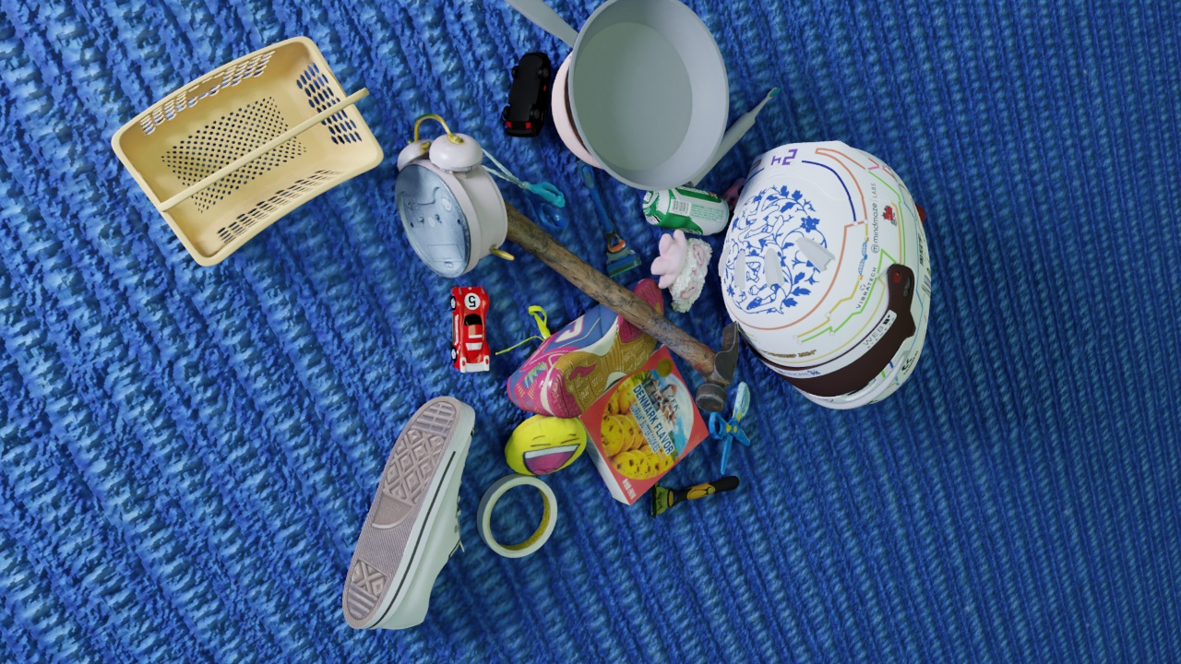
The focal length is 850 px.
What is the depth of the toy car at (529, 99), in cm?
90.4
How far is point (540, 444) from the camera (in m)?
0.925
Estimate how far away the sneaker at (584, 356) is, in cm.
95.8
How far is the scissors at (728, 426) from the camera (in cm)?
109.9
